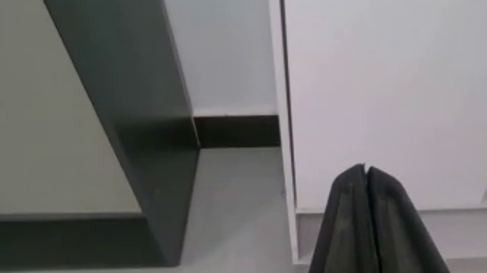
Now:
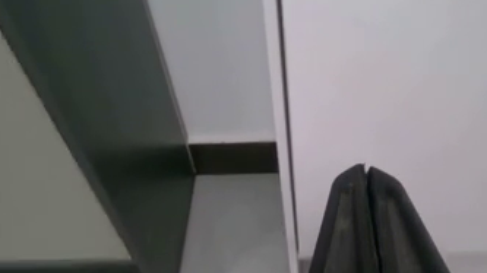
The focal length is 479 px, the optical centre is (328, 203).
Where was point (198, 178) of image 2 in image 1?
[202, 152]
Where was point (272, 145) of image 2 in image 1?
[274, 119]
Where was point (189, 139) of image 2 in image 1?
[194, 111]
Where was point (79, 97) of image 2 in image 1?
[101, 53]
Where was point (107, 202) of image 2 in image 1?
[123, 154]
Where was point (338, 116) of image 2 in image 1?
[332, 69]
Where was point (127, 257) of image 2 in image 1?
[139, 212]
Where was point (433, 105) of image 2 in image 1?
[417, 60]
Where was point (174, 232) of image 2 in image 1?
[181, 197]
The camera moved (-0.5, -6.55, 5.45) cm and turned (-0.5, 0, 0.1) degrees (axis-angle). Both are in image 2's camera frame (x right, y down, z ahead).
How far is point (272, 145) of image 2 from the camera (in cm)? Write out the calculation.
Match in image 1: (274, 119)
Lens distortion: small
Corrected for the turn = (274, 119) rotated by (0.5, 0, -0.1) degrees = (274, 115)
Shift in y = 115 - 145 = -30 px
Pixels from centre = 115 - 203 = -88 px
Depth = (focal length * move down - pixels from centre * move ahead) / shift = (479 * (-6.55) - (-88) * 5.45) / (-30) = (-3137.45 - (-479.6)) / (-30) = -2657.85 / (-30) = 88.6 cm
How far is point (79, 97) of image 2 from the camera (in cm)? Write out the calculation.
Match in image 1: (101, 53)
Lens distortion: small
Corrected for the turn = (101, 53) rotated by (0.5, 0, -0.1) degrees = (100, 49)
Shift in y = 49 - 97 = -48 px
Pixels from centre = 49 - 203 = -154 px
Depth = (focal length * move down - pixels from centre * move ahead) / shift = (479 * (-6.55) - (-154) * 5.45) / (-48) = (-3137.45 - (-839.3)) / (-48) = -2298.15 / (-48) = 47.9 cm
